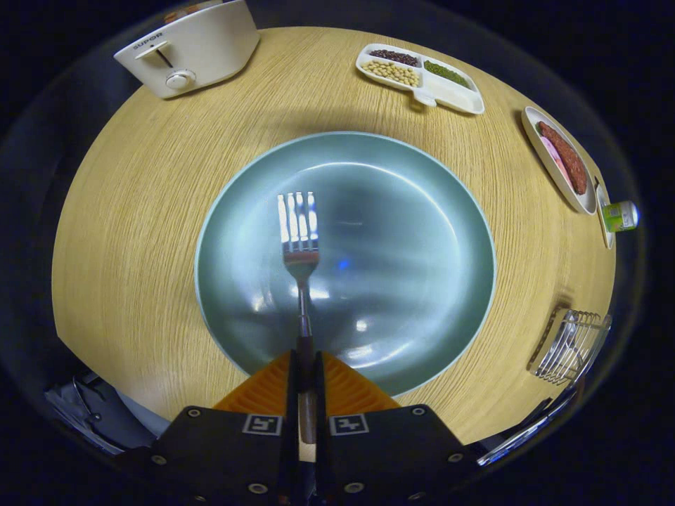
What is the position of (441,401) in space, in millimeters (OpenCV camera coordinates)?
(107, 159, 159)

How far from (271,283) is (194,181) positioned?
12.3 cm

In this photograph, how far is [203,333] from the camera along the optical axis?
153 millimetres

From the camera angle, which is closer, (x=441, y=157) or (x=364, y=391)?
(x=364, y=391)

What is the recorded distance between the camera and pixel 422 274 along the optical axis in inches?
6.33

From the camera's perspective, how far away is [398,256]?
16.1cm

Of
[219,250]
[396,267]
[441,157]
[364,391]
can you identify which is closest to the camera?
[364,391]

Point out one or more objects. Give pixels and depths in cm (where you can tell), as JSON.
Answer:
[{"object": "fork", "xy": [299, 242], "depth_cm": 15.2}, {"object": "tabletop", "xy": [133, 232], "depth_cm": 15.3}, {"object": "wire cutlery holder", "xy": [572, 344]}, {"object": "plate", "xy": [414, 281], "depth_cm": 16.0}]

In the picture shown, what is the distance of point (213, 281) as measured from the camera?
0.136m

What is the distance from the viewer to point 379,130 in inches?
7.12

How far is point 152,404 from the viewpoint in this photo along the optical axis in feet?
0.458

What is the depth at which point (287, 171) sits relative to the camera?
0.152m

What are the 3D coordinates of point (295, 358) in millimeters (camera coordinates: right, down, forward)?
(-23, 73, 123)

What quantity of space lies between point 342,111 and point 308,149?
0.275ft

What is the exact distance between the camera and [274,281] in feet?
0.499

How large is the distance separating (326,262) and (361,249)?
1.02 inches

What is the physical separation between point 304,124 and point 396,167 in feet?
0.311

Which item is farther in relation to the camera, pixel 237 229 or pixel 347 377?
pixel 237 229
